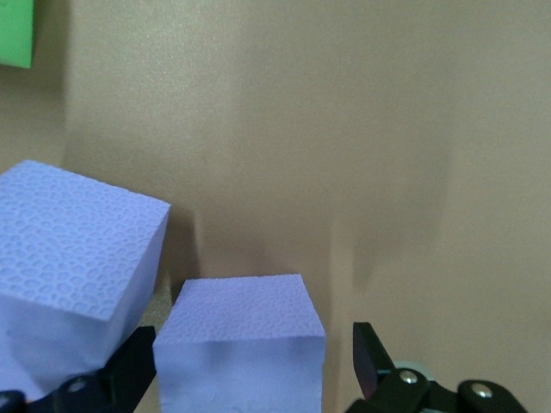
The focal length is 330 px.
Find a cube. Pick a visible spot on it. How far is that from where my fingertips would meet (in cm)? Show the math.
Where the fingertips would meet: pixel (255, 329), depth ≈ 16.4 cm
Cube: pixel (239, 344), depth ≈ 11.3 cm
Forward = object depth − fingertip depth = 11.3 − 16.4 = -5.1 cm
Right of the fingertips ≈ -0.2 cm
Down from the fingertips ≈ -1.3 cm
Straight-line distance = √(forward² + right² + down²) = √((-5.1)² + (-0.2)² + (-1.3)²) = 5.3 cm
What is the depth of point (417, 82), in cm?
16.5
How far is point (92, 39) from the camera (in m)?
0.149
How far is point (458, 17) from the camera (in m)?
0.162
